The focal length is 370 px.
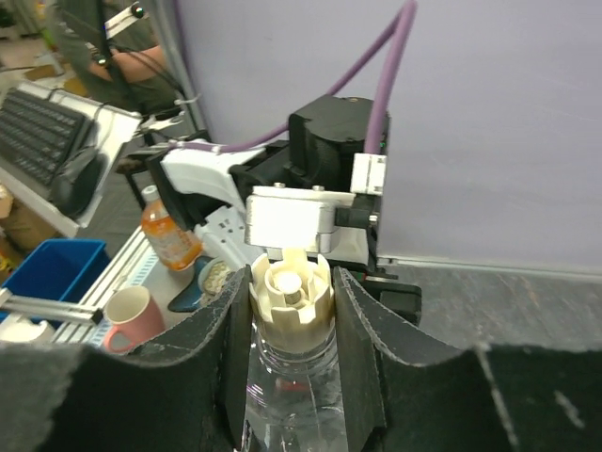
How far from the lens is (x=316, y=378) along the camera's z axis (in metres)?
0.154

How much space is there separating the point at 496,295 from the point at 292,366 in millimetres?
653

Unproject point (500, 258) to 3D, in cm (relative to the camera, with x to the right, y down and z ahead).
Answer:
(42.9, 6.7, 77.6)

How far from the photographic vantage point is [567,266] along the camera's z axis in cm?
71.8

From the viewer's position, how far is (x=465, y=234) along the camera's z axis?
760 mm

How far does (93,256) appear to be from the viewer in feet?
4.770

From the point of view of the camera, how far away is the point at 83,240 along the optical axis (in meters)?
1.523

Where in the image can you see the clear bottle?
(287, 406)

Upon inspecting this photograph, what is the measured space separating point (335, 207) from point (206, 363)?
0.105 meters

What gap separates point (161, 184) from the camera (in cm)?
49.0

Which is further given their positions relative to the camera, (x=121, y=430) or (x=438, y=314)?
(x=438, y=314)

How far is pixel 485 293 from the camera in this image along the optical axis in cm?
68.7

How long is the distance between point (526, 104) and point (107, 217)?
8.185ft

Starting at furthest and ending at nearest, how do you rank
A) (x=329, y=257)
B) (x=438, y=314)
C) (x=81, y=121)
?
(x=438, y=314) → (x=81, y=121) → (x=329, y=257)

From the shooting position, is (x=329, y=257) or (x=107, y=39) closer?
(x=329, y=257)

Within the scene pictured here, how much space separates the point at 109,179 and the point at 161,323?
1.027 feet

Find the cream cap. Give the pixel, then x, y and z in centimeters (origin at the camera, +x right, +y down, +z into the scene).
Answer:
[293, 283], at (-0.2, 2.0, 12.9)

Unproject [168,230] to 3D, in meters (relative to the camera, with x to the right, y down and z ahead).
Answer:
(-0.273, 0.007, 0.767)

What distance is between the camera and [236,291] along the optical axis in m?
0.116
